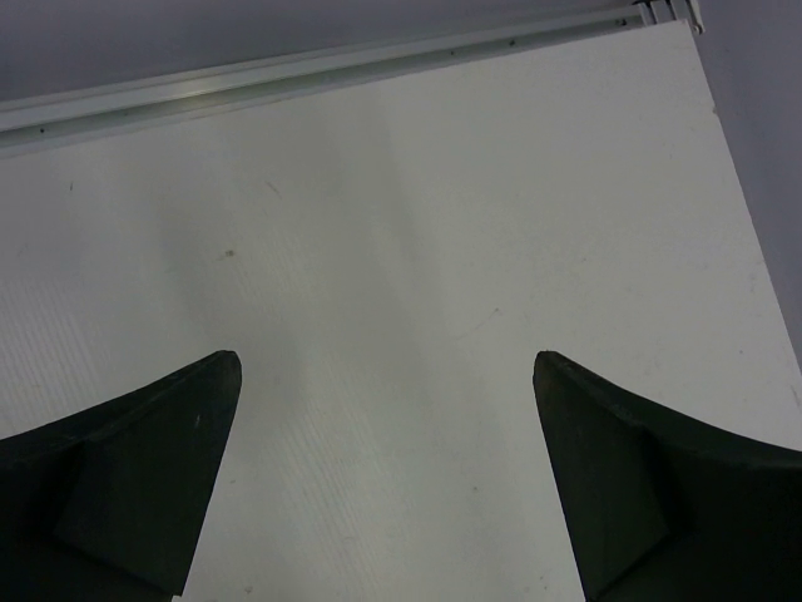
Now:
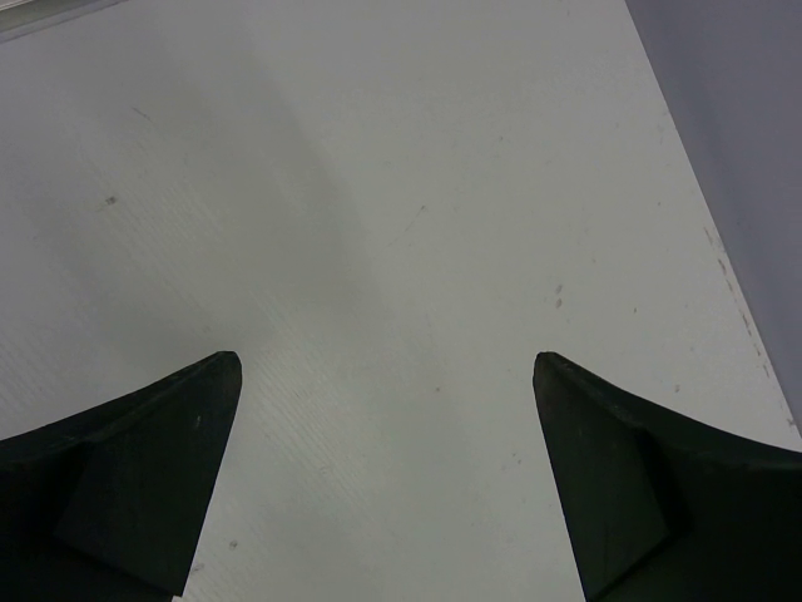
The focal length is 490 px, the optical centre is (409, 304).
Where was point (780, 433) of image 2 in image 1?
out of view
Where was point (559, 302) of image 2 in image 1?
hidden
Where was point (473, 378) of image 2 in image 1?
[512, 485]
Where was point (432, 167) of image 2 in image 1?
[512, 274]
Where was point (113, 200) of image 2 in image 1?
[231, 253]
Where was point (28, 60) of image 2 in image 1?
[201, 136]
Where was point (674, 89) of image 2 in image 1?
[773, 241]
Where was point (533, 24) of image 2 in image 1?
[633, 162]
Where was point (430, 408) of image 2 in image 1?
[464, 505]
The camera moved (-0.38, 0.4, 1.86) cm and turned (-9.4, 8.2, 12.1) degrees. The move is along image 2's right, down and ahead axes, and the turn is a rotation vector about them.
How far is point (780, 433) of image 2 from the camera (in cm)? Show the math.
In image 1: out of view, so can't triangulate
Estimated depth ≈ 57.2 cm
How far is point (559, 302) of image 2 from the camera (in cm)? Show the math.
In image 1: hidden, so can't triangulate
Estimated depth ≈ 39.6 cm
